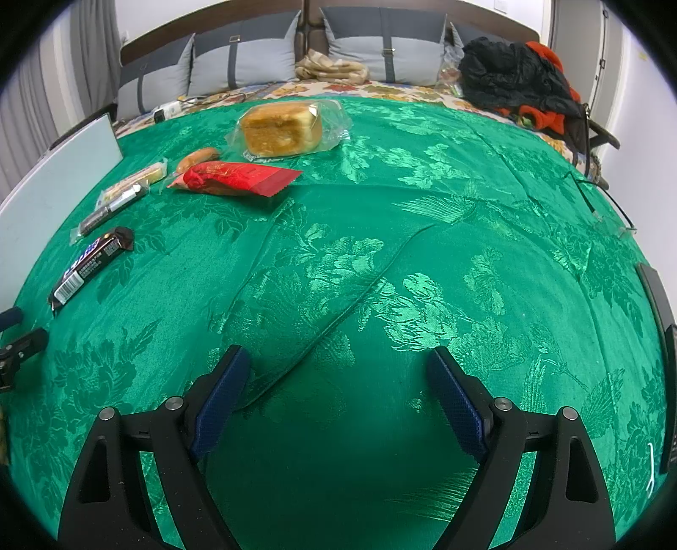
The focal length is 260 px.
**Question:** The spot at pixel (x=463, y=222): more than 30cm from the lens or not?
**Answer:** No

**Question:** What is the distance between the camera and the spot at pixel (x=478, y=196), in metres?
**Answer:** Around 0.202m.

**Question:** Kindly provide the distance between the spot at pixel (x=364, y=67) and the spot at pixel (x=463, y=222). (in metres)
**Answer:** approx 1.029m

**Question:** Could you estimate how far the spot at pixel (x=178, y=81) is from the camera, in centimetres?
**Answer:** About 87.3cm.

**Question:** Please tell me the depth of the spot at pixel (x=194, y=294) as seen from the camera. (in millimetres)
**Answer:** Approximately 142mm.

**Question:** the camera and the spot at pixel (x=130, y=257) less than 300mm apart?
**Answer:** Yes

